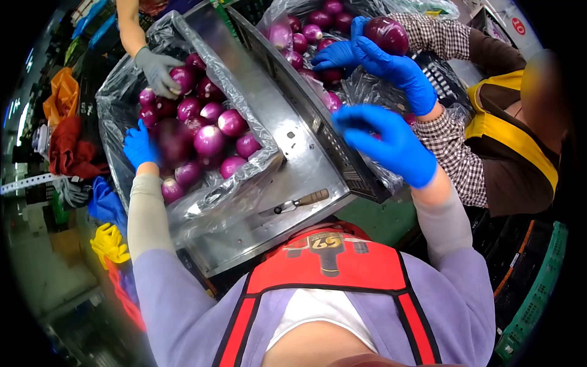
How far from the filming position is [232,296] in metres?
0.213

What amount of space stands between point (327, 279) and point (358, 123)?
0.651ft

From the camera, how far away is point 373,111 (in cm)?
20.4

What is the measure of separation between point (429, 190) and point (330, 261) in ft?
0.559

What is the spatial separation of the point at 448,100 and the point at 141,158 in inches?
33.12

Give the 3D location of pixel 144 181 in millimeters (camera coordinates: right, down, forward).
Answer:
(-299, 2, 315)

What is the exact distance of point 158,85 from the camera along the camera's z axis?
380 millimetres

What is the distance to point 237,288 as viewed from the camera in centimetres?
23.0

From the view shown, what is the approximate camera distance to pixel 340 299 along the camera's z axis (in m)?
0.184

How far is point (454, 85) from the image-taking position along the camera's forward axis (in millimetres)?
278

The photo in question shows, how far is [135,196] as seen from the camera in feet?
0.935

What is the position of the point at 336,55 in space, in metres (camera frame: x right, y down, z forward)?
(0.126, -0.312, 0.381)

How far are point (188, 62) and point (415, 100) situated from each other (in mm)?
655

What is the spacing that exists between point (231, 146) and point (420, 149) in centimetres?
46.0

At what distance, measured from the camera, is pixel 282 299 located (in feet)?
0.641

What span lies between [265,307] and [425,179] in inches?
9.96

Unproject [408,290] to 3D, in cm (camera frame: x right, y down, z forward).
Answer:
(15.4, 13.8, 16.9)

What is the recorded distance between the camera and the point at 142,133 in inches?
15.20
